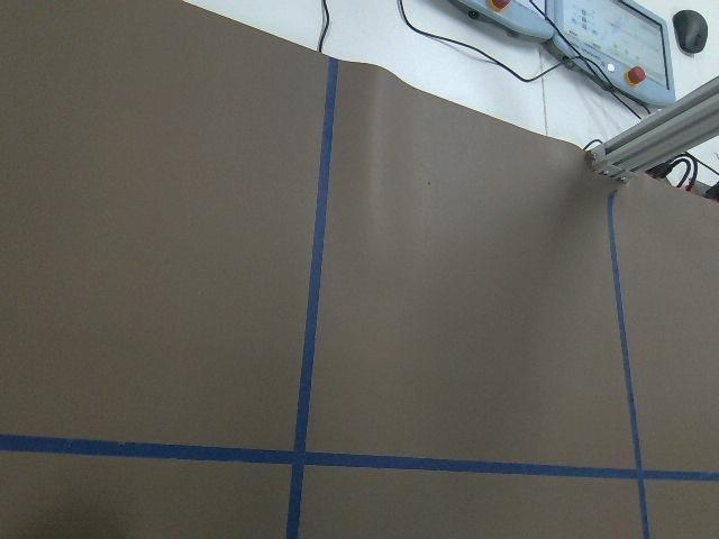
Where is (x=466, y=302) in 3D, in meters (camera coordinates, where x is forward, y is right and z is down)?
(0.538, 0.110, 0.031)

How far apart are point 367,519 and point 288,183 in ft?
0.987

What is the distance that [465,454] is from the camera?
0.488 meters

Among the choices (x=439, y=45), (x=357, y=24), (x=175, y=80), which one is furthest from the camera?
(x=439, y=45)

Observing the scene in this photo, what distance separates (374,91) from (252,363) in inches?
12.47

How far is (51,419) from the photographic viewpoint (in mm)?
355

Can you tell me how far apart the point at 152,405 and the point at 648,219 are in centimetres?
66.1

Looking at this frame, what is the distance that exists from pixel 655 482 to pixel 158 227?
58.8cm

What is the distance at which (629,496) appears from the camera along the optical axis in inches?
22.13

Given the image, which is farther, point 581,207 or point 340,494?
point 581,207

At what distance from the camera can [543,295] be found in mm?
588

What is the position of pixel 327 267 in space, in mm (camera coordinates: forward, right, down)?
(479, -30, -4)

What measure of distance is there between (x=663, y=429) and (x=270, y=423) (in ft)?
1.563

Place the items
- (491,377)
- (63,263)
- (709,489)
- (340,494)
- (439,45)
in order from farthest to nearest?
(439,45), (709,489), (491,377), (340,494), (63,263)

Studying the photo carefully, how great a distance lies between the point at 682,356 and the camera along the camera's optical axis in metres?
0.665

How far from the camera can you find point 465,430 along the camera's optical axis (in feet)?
1.626

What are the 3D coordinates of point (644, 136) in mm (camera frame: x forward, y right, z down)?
(622, 339, -163)

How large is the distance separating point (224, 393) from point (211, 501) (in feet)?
0.256

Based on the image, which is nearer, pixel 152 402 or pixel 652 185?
pixel 152 402

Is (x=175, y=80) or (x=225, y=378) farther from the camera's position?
(x=175, y=80)

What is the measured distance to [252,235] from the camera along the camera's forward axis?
45.6 centimetres

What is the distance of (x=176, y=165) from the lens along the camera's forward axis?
1.453 ft

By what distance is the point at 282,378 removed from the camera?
43.2cm
